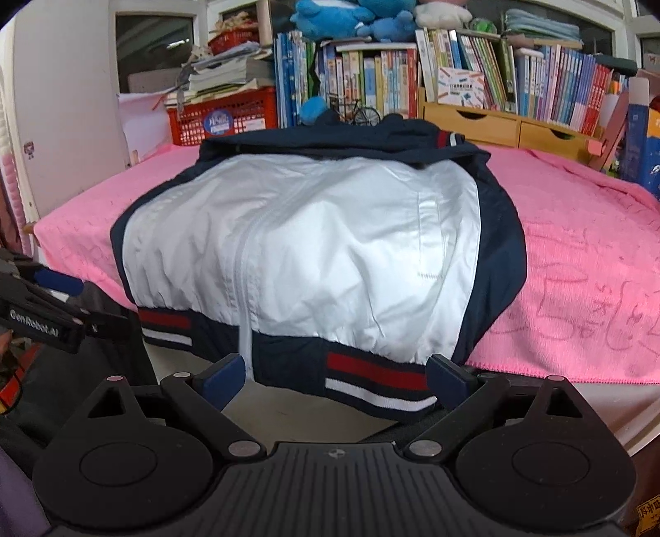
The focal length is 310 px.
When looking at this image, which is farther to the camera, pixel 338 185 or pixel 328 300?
pixel 338 185

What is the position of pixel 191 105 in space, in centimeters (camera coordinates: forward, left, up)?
(70.2, 41.5, 51.3)

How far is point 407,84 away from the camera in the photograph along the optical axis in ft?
2.031

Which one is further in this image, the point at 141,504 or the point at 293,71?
the point at 293,71

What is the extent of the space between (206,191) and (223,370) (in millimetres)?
234

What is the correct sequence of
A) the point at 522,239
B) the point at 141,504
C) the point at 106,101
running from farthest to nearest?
the point at 106,101, the point at 522,239, the point at 141,504

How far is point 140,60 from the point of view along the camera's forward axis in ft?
1.901

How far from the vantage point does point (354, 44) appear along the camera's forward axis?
587mm

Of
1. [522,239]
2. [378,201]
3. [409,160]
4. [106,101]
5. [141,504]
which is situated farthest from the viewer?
[106,101]

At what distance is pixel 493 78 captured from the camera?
56.5 centimetres

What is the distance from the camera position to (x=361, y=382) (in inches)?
8.84

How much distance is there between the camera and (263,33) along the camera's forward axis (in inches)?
22.84

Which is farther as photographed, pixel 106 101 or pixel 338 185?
pixel 106 101

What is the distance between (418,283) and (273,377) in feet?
0.469

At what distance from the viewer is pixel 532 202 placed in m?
0.308

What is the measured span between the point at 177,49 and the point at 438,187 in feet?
3.329

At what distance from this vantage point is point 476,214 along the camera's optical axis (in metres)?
0.222

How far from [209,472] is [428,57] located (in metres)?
0.841

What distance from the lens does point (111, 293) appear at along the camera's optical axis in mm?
357

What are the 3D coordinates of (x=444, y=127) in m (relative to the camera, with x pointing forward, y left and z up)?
(0.622, -0.252, 0.369)

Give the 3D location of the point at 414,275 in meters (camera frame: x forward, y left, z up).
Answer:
(0.200, -0.051, 0.007)

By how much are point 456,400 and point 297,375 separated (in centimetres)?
16.9

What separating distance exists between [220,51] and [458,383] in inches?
38.49
